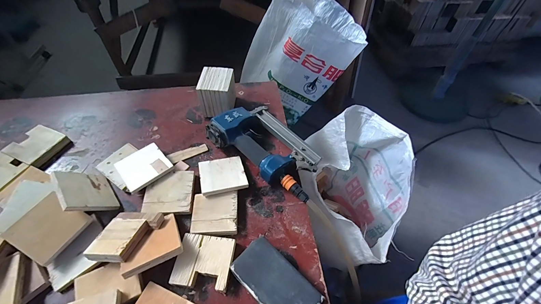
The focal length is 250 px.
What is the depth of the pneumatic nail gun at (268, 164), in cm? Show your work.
Edges: (205, 126), (308, 200)
Actual size ≈ 28.5 cm
Size in the image = √((308 - 205)² + (200 - 126)²) = 127 px
Depth = focal length × actual size / size in the image = 250 × 28.5 / 127 = 56.1 cm
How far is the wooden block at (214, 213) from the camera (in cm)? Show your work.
Edges: (191, 213), (237, 213)
Actual size ≈ 8.7 cm
Size in the image = 237 - 191 = 46 px
Depth = focal length × actual size / size in the image = 250 × 8.7 / 46 = 47.3 cm
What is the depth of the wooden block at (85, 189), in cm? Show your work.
Edges: (50, 174), (119, 207)
Actual size ≈ 14.1 cm
Size in the image = √((119 - 50)² + (207 - 174)²) = 76 px
Depth = focal length × actual size / size in the image = 250 × 14.1 / 76 = 46.4 cm
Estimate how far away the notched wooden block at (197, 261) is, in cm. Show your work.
Edges: (176, 257), (230, 265)
Actual size ≈ 9.2 cm
Size in the image = √((230 - 176)² + (265 - 257)²) = 55 px
Depth = focal length × actual size / size in the image = 250 × 9.2 / 55 = 41.8 cm
